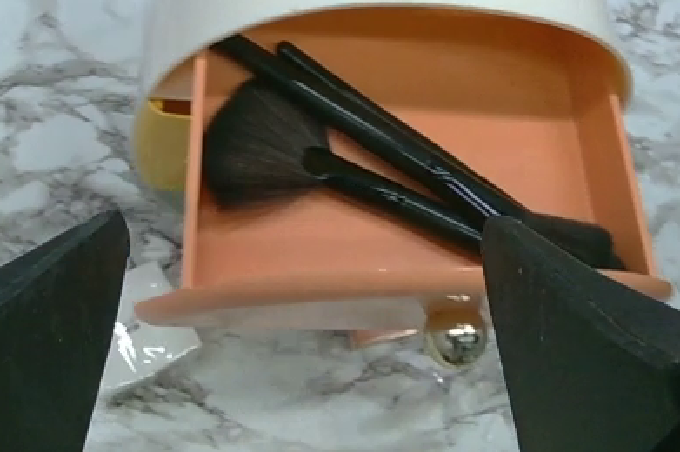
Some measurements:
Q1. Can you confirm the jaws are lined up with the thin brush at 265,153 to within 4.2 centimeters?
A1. No.

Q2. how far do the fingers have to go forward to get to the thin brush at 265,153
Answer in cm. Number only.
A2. 8.4

